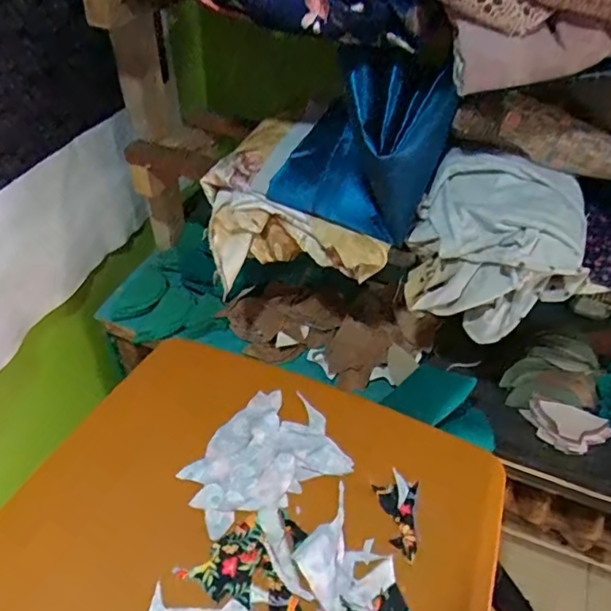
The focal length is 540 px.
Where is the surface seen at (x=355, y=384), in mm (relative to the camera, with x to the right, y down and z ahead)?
(75, 119, 809)

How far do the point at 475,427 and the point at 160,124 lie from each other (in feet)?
2.164

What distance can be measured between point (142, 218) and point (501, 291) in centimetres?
69.2

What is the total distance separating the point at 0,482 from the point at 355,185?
2.558ft

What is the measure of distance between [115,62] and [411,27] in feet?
1.520

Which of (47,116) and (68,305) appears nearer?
(47,116)

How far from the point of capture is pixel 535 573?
1204 millimetres

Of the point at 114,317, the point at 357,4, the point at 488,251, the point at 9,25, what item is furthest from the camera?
the point at 114,317

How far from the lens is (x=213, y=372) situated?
0.726 m

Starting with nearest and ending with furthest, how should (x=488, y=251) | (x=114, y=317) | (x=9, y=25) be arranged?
(x=488, y=251)
(x=9, y=25)
(x=114, y=317)

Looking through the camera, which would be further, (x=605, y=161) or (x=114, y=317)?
(x=114, y=317)

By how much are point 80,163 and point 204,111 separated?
0.316 meters

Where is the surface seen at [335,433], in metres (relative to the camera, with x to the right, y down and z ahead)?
(0.036, 0.151, 0.636)

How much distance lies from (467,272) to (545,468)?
313 mm

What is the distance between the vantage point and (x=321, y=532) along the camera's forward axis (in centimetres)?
54.5

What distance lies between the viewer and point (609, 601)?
115.4 centimetres

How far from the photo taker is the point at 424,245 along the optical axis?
0.640 m

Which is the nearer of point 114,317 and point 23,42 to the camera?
point 23,42

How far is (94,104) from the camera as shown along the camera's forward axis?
80.6 centimetres

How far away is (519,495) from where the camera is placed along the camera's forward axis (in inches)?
34.42

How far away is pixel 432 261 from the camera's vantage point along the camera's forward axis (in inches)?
25.16

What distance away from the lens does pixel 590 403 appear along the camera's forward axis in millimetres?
763

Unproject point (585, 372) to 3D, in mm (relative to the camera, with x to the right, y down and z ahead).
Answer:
(402, 96, 777)
